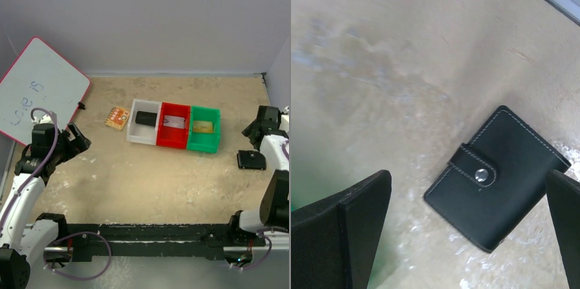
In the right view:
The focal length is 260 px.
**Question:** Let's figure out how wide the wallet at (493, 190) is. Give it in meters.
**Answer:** 0.103 m

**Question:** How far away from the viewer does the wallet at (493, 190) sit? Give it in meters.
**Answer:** 0.212 m

